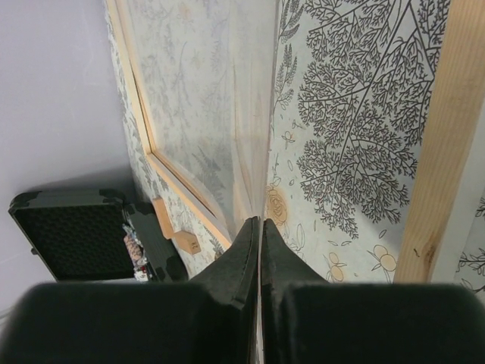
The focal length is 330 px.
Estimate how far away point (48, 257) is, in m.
0.751
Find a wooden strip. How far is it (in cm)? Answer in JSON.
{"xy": [479, 18], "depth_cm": 9.7}
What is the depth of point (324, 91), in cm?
16.5
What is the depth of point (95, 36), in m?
0.529
